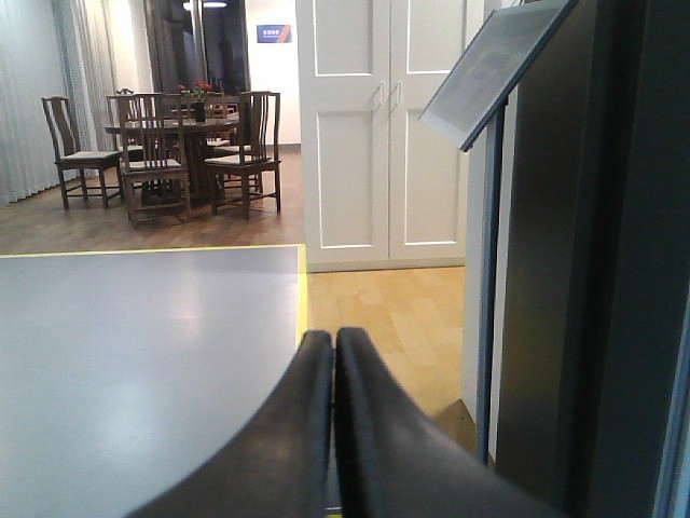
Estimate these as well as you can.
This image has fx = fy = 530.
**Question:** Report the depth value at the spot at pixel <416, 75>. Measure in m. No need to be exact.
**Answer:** 2.61 metres.

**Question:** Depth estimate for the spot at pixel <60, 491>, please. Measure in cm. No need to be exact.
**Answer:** 144 centimetres.

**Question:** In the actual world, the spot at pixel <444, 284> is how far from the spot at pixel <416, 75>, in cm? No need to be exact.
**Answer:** 105 centimetres.

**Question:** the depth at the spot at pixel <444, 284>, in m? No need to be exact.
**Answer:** 2.63 metres.

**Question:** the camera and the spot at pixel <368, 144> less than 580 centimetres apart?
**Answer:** Yes.

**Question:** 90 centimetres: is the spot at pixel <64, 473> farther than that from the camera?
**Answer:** Yes.

